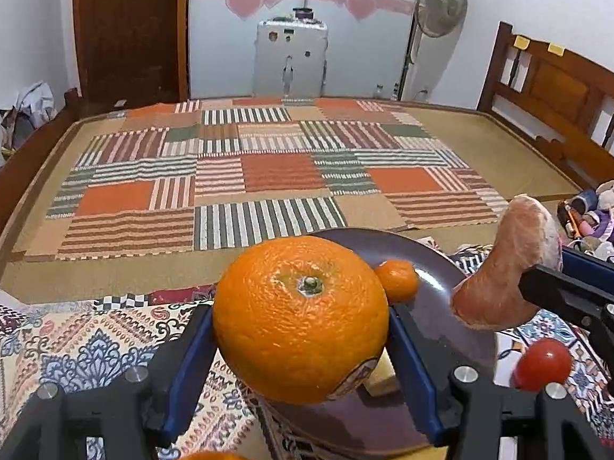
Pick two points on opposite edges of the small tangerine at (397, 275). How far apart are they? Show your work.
Physical size ≈ 3.5 cm
Edge pixels: (389, 259), (409, 300)
Size in the image = √((409 - 389)² + (300 - 259)²) = 46 px
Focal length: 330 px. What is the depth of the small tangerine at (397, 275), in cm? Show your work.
Distance = focal length · physical size / size in the image = 330 · 3.5 / 46 = 25.1 cm
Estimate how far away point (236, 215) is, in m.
0.629
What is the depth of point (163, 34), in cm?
196.6
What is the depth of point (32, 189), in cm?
62.9
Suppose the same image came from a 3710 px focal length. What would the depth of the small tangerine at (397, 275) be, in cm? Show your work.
Distance = focal length · physical size / size in the image = 3710 · 3.5 / 46 = 282.3 cm
